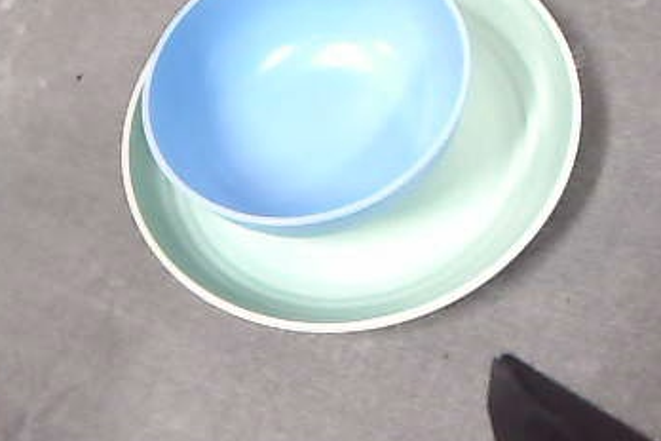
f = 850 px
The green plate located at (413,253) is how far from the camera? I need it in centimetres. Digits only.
35.8

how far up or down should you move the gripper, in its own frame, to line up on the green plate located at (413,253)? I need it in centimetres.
down 8.6

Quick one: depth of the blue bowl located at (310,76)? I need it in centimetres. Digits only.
41.6

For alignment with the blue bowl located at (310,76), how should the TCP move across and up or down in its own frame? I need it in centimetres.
right 3.6; down 3.2

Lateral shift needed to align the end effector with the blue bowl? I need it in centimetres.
right 3.6

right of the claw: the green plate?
Yes

